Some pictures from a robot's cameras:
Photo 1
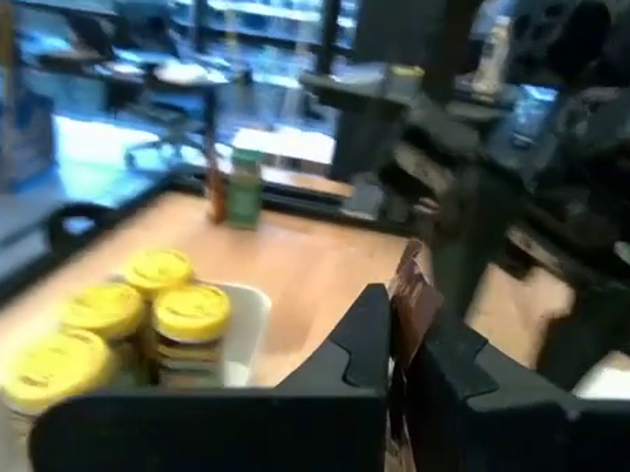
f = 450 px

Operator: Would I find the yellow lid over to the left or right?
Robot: left
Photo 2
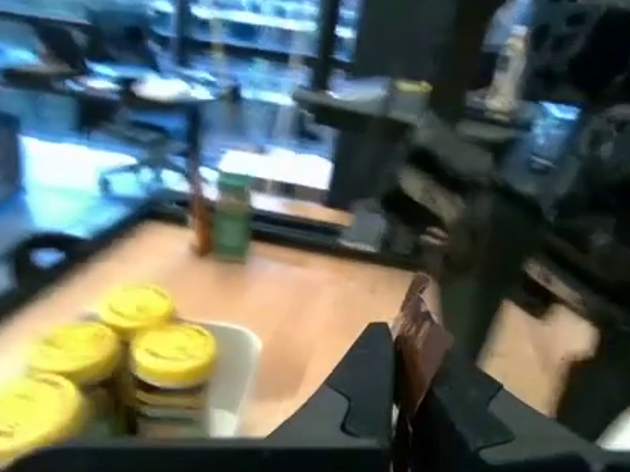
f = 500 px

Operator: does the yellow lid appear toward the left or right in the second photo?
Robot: left
